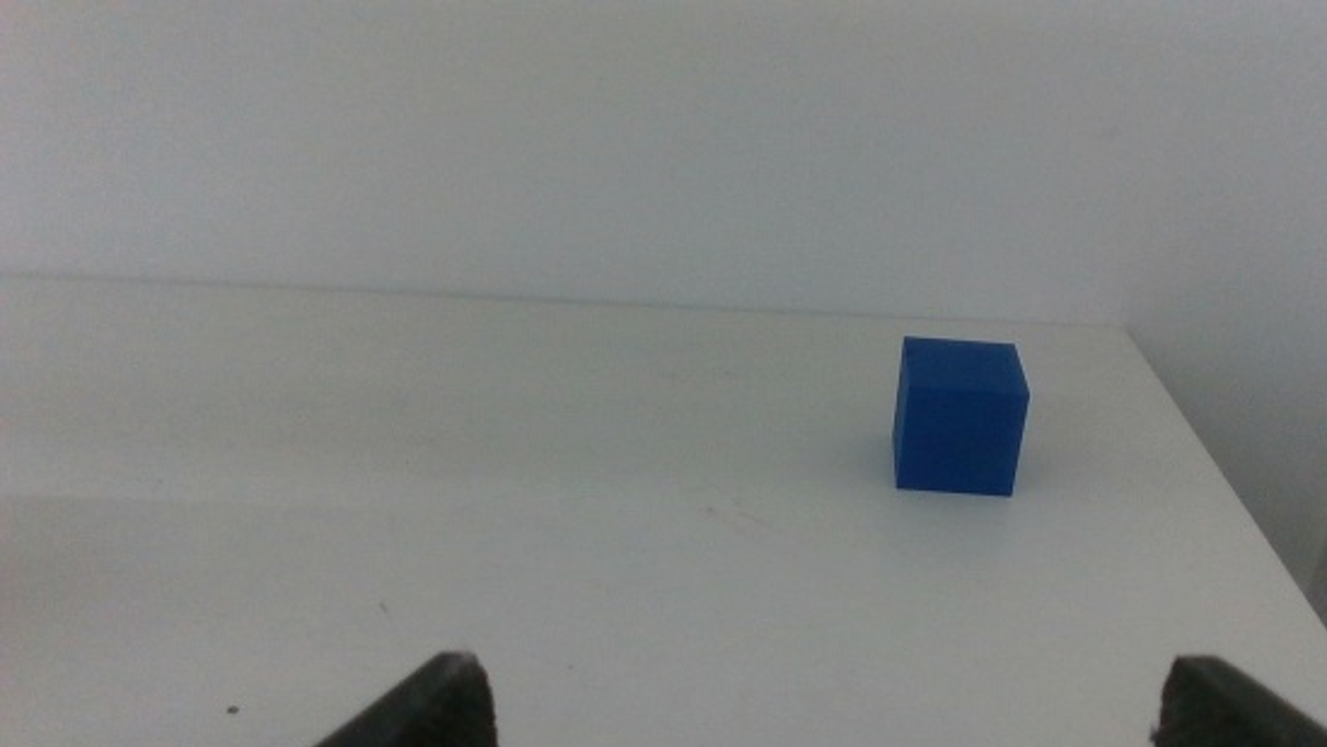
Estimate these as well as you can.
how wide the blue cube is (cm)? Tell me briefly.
5.2cm, roughly.
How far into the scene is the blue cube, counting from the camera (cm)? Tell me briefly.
Around 44.7cm.
